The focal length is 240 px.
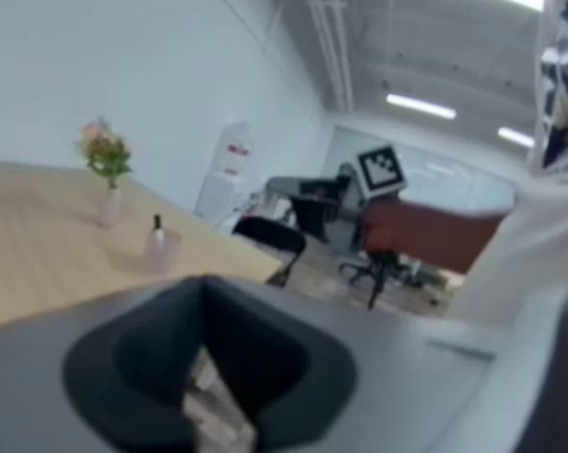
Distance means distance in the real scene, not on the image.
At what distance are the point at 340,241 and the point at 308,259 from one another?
10.577 ft

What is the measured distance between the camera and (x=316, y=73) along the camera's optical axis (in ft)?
12.808

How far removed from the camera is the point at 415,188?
5310 millimetres

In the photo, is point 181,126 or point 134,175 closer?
point 134,175

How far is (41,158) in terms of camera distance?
672 millimetres

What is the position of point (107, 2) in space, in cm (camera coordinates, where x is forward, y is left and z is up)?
(57.5, 73.2, 99.4)

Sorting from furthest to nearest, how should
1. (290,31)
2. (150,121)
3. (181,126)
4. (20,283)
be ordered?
(290,31)
(181,126)
(150,121)
(20,283)

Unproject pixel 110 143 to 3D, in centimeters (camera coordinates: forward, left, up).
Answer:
(44.7, 40.3, 18.2)

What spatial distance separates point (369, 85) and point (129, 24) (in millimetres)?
5643

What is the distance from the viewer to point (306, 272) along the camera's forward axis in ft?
10.116

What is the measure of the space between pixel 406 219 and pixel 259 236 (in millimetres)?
1170

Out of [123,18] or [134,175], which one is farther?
[134,175]

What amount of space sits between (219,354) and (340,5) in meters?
2.775

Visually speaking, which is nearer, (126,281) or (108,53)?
(126,281)

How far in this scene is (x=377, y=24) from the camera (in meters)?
3.295

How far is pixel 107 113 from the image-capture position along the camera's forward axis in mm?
884

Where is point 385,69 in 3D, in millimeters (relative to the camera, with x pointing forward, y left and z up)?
(4364, -2255, 2944)

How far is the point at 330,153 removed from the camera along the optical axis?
5614 millimetres

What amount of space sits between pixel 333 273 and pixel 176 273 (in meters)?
2.994

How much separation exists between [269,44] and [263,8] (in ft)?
1.278

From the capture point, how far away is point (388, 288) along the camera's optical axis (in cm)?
379.2

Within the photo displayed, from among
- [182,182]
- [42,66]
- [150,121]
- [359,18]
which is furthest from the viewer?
[359,18]

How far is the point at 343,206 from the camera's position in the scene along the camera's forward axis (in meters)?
0.328
